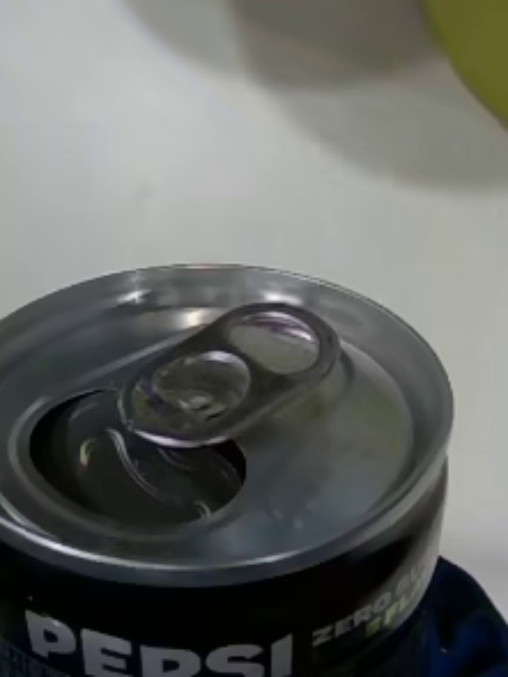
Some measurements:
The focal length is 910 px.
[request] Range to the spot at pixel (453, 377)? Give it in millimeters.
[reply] 339
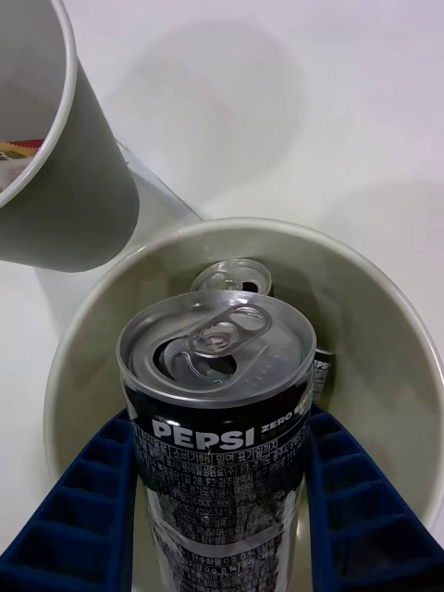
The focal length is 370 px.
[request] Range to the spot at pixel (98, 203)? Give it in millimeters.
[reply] 318
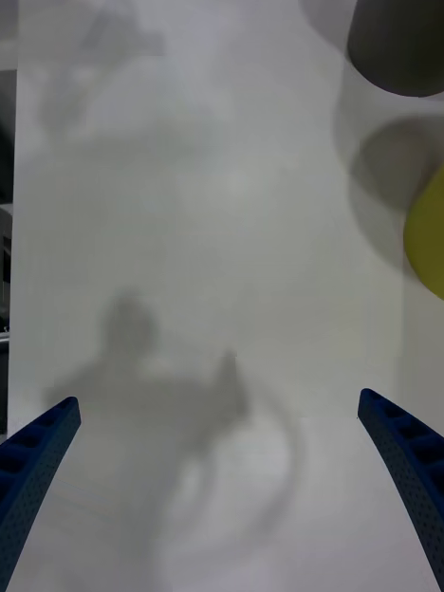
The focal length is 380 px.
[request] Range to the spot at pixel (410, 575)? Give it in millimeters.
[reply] 319
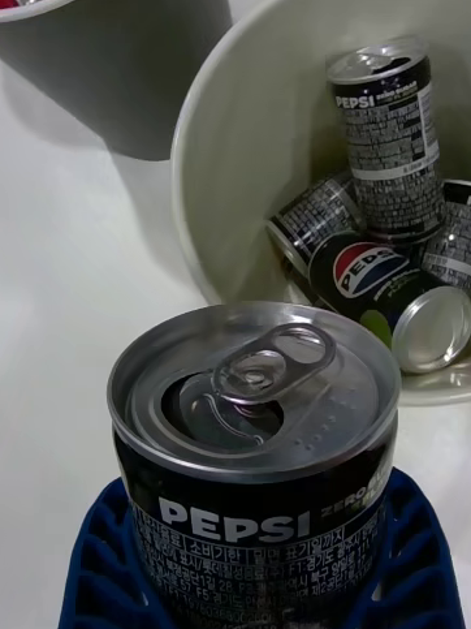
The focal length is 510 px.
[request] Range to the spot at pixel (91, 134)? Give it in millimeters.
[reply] 510
